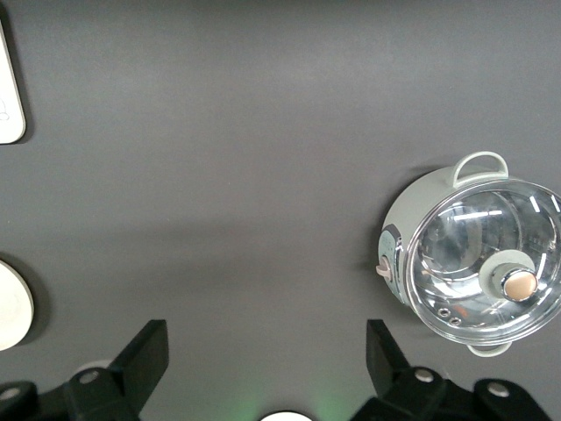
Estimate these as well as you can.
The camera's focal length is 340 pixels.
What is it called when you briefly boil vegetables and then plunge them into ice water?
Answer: Blanching
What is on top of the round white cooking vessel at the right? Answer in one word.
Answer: Lid
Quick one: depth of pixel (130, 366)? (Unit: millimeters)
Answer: Estimated at 117 millimeters.
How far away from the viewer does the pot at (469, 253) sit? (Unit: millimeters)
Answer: The pot at (469, 253) sits about 533 millimeters away.
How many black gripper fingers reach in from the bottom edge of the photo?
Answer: There are two black gripper fingers.
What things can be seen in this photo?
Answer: white pot, partly visible white objects, black gripper fingers, grey surface
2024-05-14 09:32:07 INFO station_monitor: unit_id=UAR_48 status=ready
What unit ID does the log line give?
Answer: The unit ID is UAR_48.
